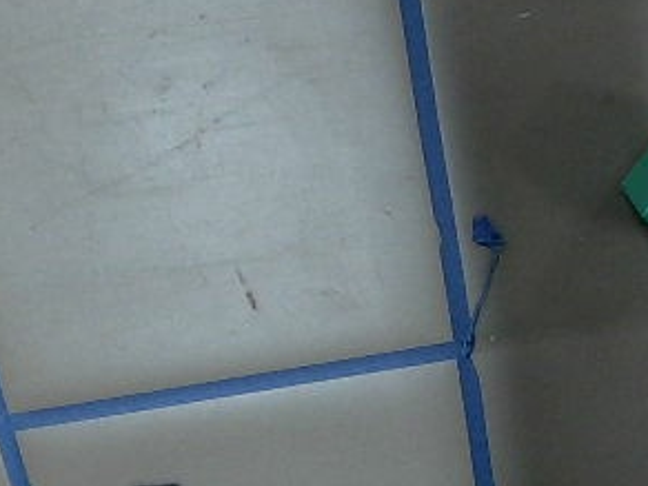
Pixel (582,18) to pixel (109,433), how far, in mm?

317 mm

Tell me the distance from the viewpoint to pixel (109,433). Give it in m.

0.555 m

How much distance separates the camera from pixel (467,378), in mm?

533 mm

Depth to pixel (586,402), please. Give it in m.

0.535 m

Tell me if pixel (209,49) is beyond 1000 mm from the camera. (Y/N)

N

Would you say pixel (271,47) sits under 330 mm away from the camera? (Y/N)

N

